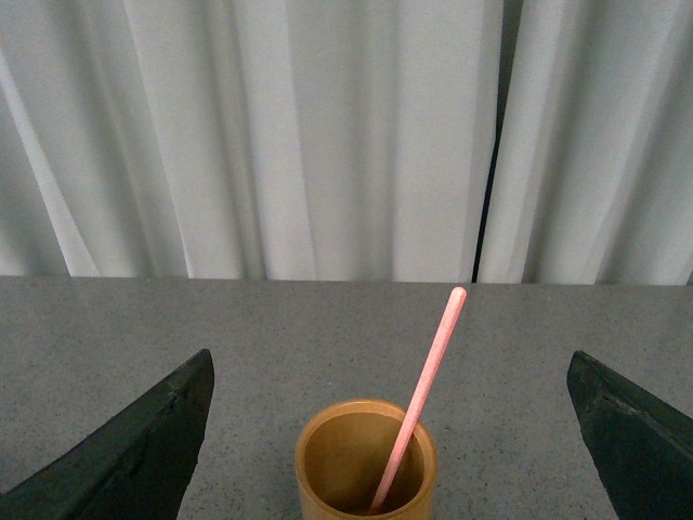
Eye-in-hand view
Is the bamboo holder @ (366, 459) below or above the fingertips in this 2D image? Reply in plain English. In the 2D image, the bamboo holder @ (366, 459) is below the fingertips.
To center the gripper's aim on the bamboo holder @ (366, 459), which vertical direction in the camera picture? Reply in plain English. Down, in its own frame.
